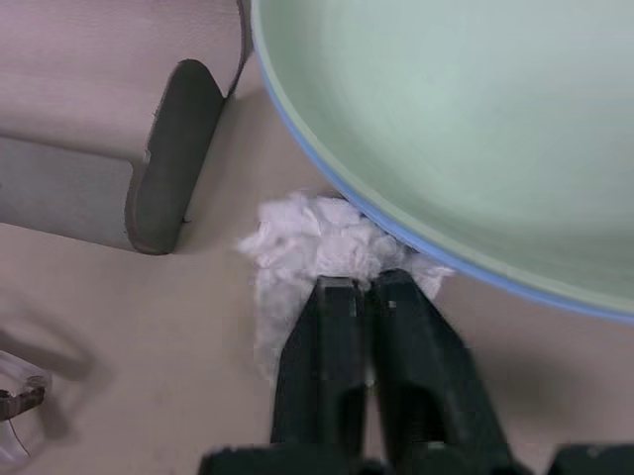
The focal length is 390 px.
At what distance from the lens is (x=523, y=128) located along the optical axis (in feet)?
0.337

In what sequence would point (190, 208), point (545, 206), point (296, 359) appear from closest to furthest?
point (296, 359) → point (545, 206) → point (190, 208)

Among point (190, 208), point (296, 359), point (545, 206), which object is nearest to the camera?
point (296, 359)

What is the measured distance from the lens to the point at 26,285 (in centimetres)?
13.3

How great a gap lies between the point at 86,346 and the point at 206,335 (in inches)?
1.61

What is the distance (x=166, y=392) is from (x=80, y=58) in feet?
0.454

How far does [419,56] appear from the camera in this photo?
0.114 m

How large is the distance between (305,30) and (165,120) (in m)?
0.049

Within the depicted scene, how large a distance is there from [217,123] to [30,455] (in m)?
0.120

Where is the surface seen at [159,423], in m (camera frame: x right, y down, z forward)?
(-0.045, 0.054, 0.113)

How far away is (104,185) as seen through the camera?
0.355ft

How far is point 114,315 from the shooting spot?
4.90 inches

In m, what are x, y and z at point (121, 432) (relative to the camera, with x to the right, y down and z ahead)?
(-0.057, 0.057, 0.114)

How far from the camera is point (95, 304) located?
12.7 centimetres

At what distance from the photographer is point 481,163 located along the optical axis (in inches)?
3.97

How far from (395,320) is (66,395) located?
0.109 metres

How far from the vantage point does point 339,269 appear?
0.301 feet

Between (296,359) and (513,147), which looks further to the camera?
(513,147)

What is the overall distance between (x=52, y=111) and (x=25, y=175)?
0.185 ft

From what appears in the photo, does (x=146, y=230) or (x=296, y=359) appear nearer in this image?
(x=296, y=359)

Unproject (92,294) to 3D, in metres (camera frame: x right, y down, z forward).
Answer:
(-0.073, 0.019, 0.128)

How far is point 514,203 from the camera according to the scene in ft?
0.314
